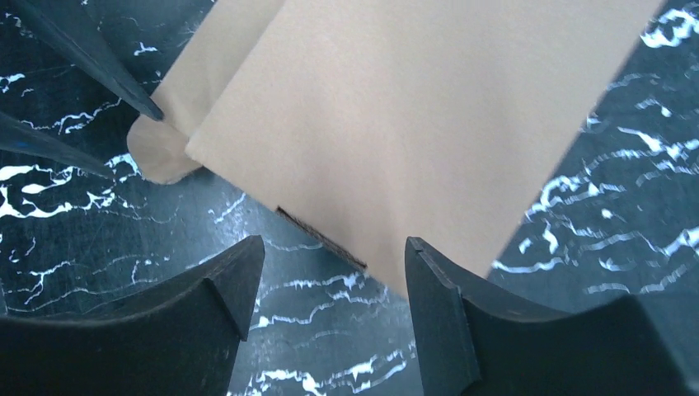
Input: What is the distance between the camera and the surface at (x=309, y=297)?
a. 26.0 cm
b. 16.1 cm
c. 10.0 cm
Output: a.
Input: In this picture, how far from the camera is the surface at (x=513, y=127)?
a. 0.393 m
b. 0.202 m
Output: b.
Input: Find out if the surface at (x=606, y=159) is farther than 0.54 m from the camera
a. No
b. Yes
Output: a.
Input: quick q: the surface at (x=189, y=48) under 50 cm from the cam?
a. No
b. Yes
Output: b.
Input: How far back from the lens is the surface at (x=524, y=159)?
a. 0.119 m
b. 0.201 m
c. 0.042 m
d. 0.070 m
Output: b.
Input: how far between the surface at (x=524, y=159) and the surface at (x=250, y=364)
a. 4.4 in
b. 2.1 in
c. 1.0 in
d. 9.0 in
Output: d.
